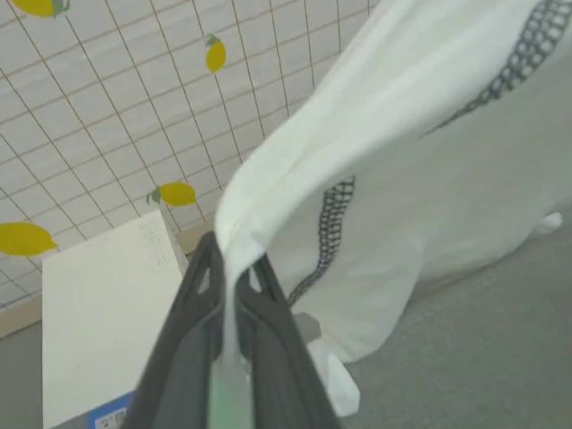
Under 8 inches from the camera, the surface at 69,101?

no

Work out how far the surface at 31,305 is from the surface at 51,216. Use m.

around 0.220 meters

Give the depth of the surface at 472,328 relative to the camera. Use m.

around 0.251 meters

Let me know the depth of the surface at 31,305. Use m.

around 0.669 meters

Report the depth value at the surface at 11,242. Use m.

around 0.567 meters

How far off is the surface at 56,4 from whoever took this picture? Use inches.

around 16.1 inches

